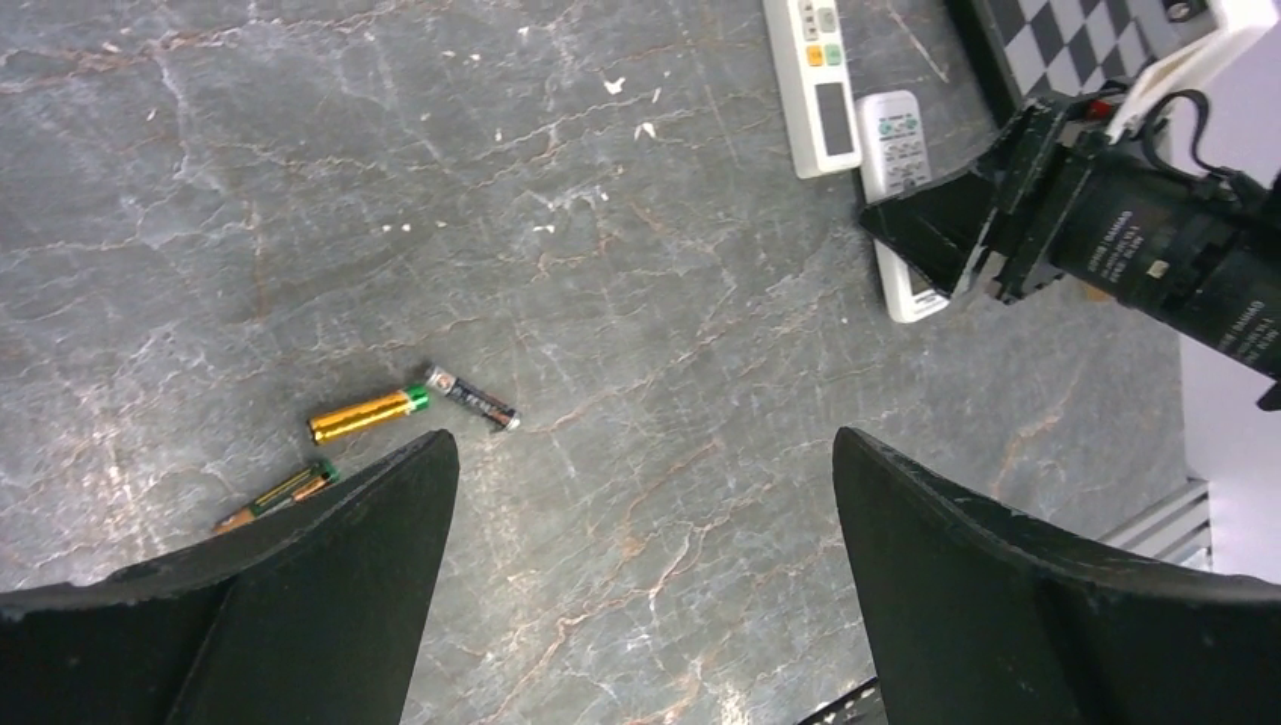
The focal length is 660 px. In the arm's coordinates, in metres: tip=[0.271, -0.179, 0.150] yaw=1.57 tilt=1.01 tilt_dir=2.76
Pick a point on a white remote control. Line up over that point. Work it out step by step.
White remote control: pixel (896, 165)
Going straight down, the gripper lands at: (472, 417)
Offset right in the image ≈ 0.238 m
Offset up in the image ≈ 0.137 m
Image right, in the arm's axes = (cos(yaw), sin(yaw)) = (cos(1.57), sin(1.57)) = (0.001, 1.000)
Image up, in the arm's axes = (-sin(yaw), cos(yaw)) = (-1.000, 0.001)
Move = offset right × image right + offset up × image up = 0.238 × (0.001, 1.000) + 0.137 × (-1.000, 0.001) = (-0.137, 0.238) m
Target = tip + move = (0.271, -0.179) + (-0.137, 0.238) = (0.134, 0.059) m
Length of the move = √((-0.137)² + 0.238²) = 0.275 m
Already lined up (within 0.02 m)? 0.275 ≥ 0.02, so no
